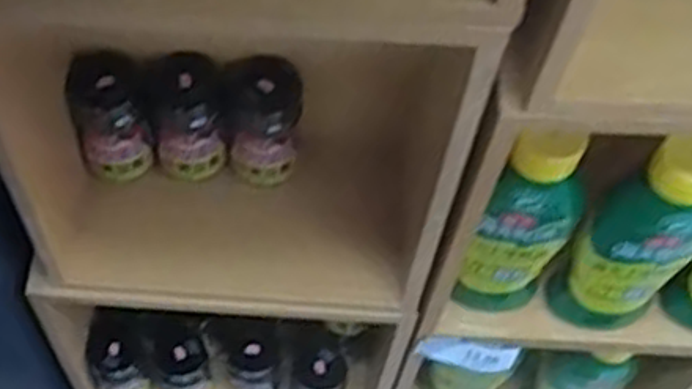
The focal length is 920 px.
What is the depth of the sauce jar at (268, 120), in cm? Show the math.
Endpoints: (262, 55), (262, 186)
Physical span ≈ 12.4 cm
Span in the image = 186 - 55 = 131 px
Depth = focal length · physical span / span in the image = 920 · 12.4 / 131 = 87.1 cm
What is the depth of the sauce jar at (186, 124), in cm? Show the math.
Endpoints: (179, 51), (194, 181)
Physical span ≈ 12.5 cm
Span in the image = √((194 - 179)² + (181 - 51)²) = 131 px
Depth = focal length · physical span / span in the image = 920 · 12.5 / 131 = 87.8 cm
